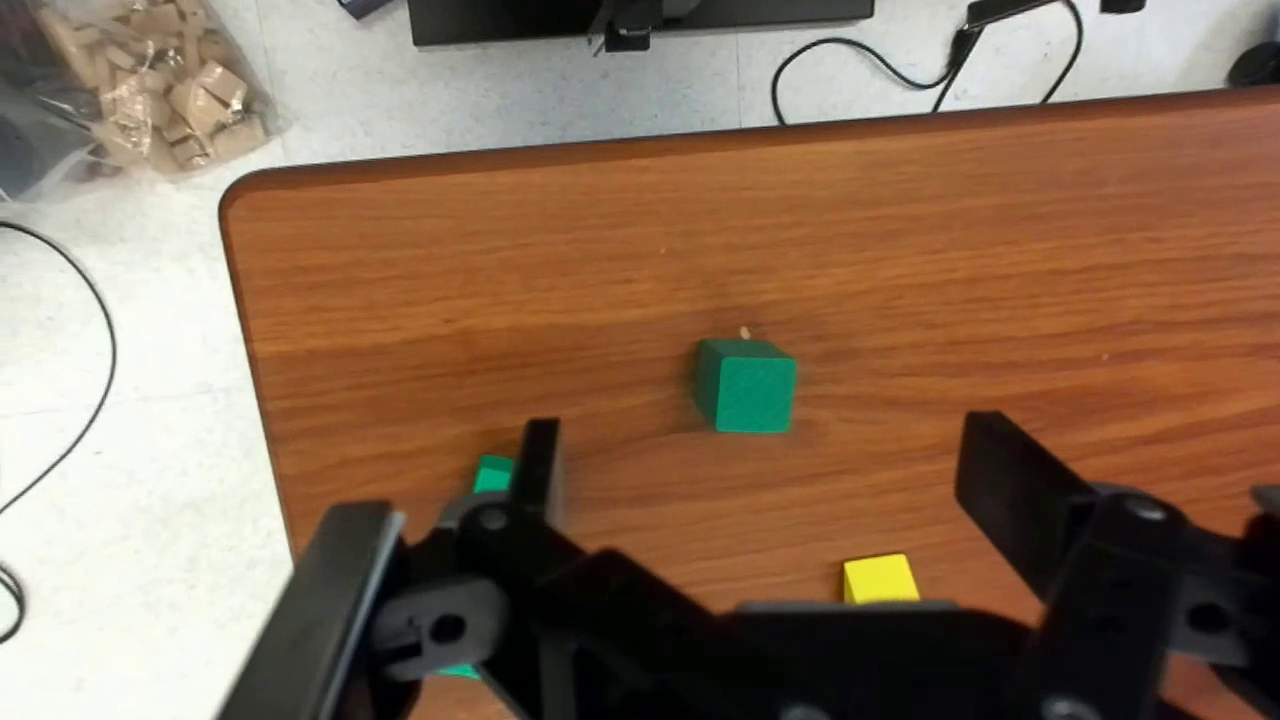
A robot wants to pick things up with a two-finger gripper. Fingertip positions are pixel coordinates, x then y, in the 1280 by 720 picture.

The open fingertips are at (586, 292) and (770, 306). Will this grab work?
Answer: No

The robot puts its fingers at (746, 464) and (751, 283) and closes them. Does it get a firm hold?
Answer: Yes

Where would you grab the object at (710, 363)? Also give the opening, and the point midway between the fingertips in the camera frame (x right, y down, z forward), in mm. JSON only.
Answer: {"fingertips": [[674, 375], [796, 378]], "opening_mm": 51, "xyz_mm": [39, 6, 295]}

